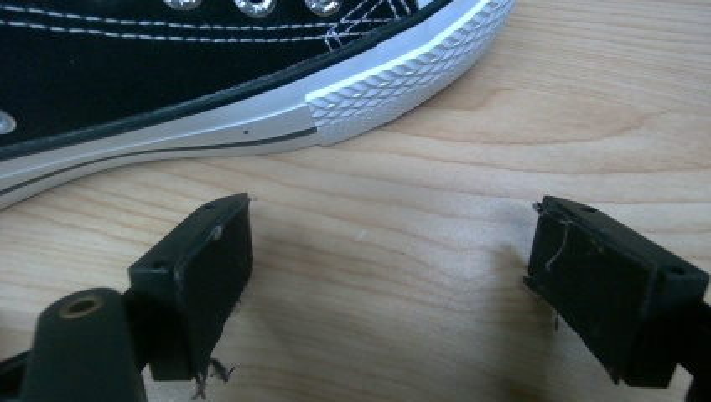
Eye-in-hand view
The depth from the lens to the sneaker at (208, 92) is 0.09 m.
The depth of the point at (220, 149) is 0.11 m.
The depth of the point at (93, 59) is 0.09 m.
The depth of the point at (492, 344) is 0.09 m.
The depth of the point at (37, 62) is 0.08 m.
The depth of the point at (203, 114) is 0.09 m.
